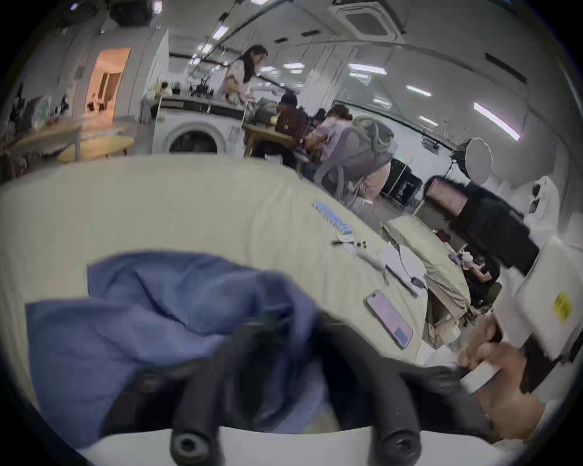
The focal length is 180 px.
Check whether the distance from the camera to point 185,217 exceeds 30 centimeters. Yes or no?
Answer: Yes.
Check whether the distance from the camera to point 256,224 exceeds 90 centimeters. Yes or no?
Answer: No.
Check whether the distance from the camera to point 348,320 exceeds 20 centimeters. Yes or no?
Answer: Yes.
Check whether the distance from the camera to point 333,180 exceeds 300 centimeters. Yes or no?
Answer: No.
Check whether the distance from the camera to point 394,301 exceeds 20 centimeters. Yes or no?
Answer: Yes.
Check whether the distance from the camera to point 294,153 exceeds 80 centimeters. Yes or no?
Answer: Yes.
